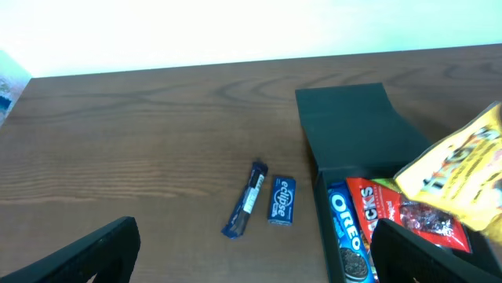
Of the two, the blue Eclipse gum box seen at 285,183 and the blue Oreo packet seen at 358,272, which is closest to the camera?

the blue Oreo packet

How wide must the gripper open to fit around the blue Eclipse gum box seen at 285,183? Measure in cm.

approximately 3.7 centimetres

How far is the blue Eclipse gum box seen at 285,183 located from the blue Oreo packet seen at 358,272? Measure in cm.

approximately 17.1 centimetres

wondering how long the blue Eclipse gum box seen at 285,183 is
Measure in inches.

approximately 3.2 inches

